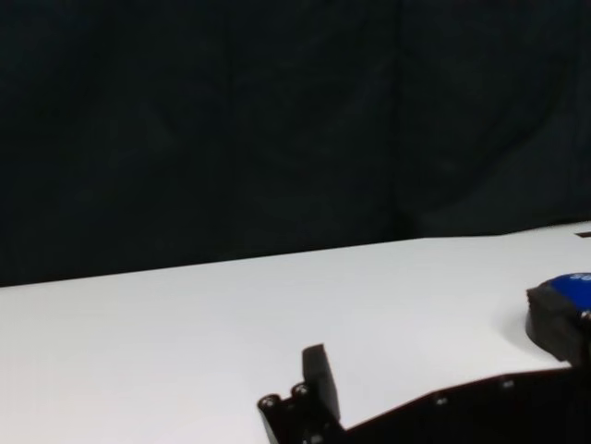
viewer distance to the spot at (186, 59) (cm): 46.8
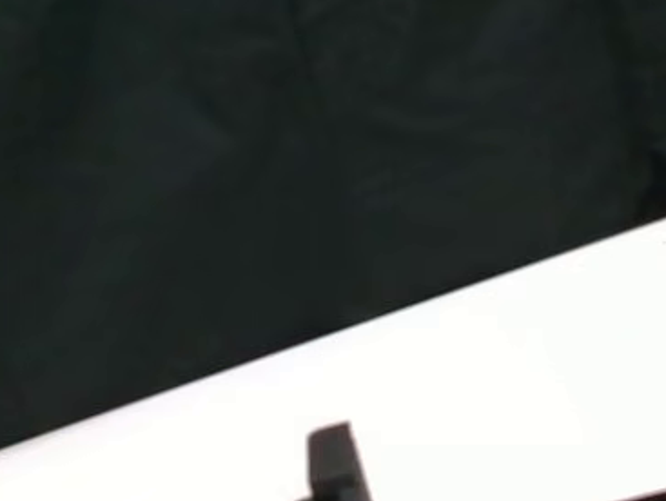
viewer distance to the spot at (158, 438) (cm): 55.1
